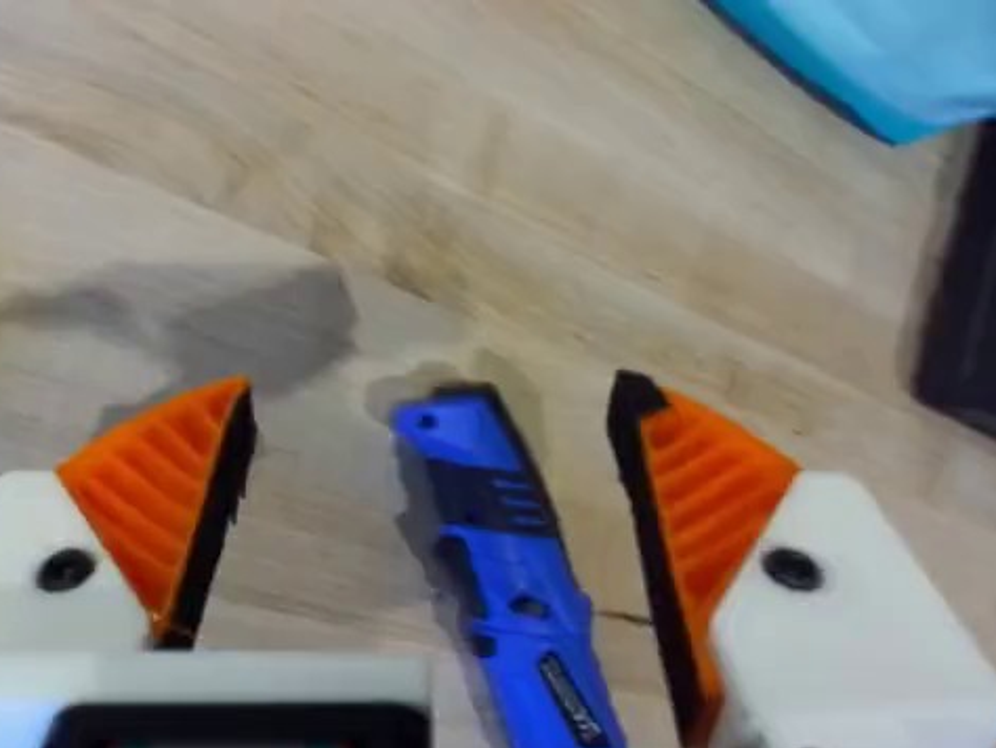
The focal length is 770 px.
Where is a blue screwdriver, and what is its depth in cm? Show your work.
Pixel: (501, 578)
Edges: (457, 600), (567, 559)
Size in the image = √((567 - 457)² + (600 - 559)²) = 117 px
Physical size ≈ 4.6 cm
Distance from the camera = focal length · physical size / size in the image = 770 · 4.6 / 117 = 30.3 cm
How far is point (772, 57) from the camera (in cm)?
38.7
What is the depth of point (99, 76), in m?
0.268
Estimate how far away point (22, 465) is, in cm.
26.4
